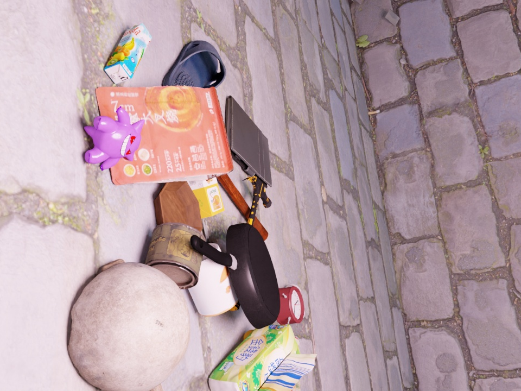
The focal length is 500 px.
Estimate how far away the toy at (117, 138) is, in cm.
74.7
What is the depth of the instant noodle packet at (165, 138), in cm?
84.8
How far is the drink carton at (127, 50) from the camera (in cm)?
85.2
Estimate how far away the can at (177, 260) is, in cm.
80.4
